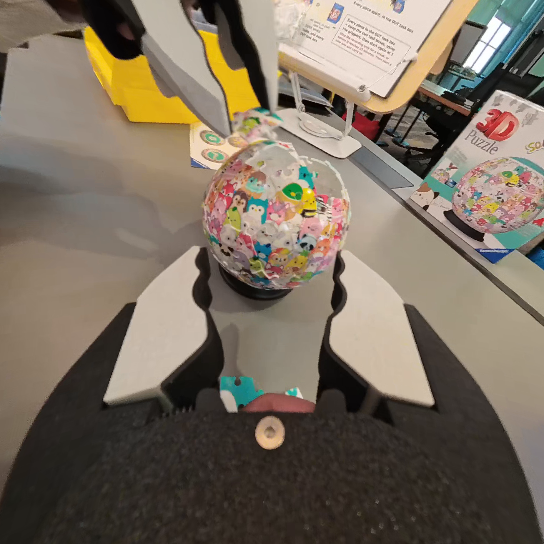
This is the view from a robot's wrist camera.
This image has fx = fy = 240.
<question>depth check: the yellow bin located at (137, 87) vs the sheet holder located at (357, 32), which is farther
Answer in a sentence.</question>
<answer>Seen from the camera, of the yellow bin located at (137, 87) and the sheet holder located at (357, 32) the further one is the sheet holder.</answer>
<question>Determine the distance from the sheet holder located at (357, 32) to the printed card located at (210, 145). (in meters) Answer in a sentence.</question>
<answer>The real-world distance between the sheet holder located at (357, 32) and the printed card located at (210, 145) is approximately 0.324 meters.</answer>
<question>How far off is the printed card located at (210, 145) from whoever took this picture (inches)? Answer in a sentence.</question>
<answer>The printed card located at (210, 145) appears at a camera distance of 16.3 inches.</answer>
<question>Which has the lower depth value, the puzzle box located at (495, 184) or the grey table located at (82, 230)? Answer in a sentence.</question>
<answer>In the comparison between the puzzle box located at (495, 184) and the grey table located at (82, 230), the closer to the camera is the grey table.</answer>
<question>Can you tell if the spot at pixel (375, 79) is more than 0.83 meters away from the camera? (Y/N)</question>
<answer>N</answer>
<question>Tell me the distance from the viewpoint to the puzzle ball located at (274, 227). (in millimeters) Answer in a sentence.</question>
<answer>The puzzle ball located at (274, 227) lies at roughly 159 millimeters from the camera.</answer>
